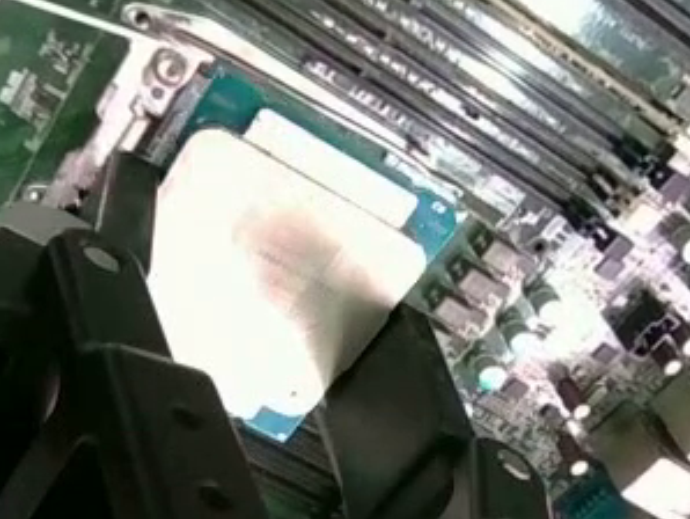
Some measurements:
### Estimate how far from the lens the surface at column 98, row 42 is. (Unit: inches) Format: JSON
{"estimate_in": 9.0}

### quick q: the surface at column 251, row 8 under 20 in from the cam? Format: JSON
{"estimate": true}

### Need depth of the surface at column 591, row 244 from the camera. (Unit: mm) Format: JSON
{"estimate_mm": 273}

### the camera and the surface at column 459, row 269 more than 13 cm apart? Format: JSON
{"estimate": true}

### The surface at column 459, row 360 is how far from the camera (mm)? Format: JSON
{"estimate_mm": 286}

